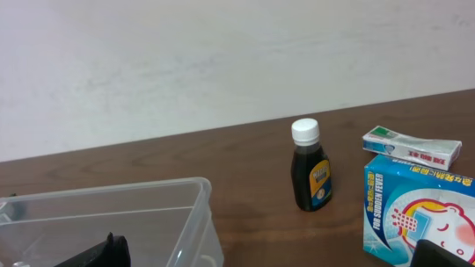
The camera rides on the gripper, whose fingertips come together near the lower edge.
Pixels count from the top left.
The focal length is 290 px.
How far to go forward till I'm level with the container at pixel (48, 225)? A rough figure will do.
Roughly 19 cm ahead of the tips.
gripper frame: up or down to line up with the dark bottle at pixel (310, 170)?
The gripper should go down.
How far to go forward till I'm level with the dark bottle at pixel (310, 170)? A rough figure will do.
Roughly 22 cm ahead of the tips.
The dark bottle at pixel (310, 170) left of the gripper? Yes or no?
No
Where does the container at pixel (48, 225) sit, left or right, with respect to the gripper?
Going by the photo, left.
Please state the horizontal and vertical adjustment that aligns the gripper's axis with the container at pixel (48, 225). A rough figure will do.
You'd move 26 cm to the left and 14 cm down.
